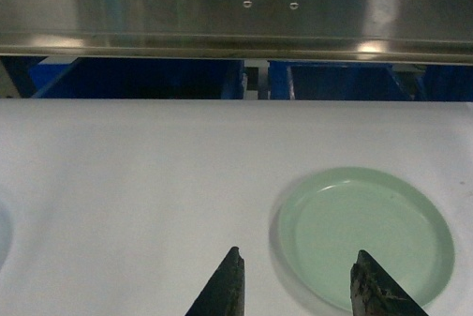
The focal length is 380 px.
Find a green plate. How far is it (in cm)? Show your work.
Position in the image: (345, 210)
Edges: (280, 243), (449, 232)
Apparent span = √((449 − 280)² + (243 − 232)²) = 169 px
Physical span ≈ 18.7 cm
Distance from the camera = focal length × physical span / apparent span = 380 × 18.7 / 169 = 42.0 cm
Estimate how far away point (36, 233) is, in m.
0.40
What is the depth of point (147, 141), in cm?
50.9
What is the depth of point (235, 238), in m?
0.41
